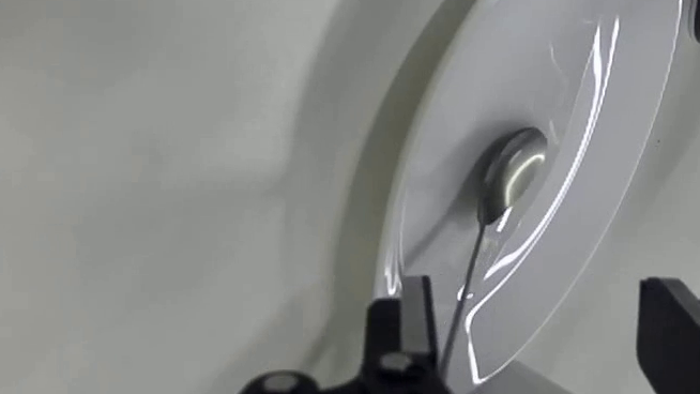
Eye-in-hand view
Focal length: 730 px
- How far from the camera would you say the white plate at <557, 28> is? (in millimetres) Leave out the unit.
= 246
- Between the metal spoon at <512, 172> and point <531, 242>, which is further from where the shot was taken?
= point <531, 242>
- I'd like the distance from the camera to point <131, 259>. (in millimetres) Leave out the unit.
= 152
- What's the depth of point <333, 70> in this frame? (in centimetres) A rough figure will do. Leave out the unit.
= 18
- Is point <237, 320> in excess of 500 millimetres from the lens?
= No.
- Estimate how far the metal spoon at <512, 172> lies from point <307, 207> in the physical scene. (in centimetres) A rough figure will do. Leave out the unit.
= 9
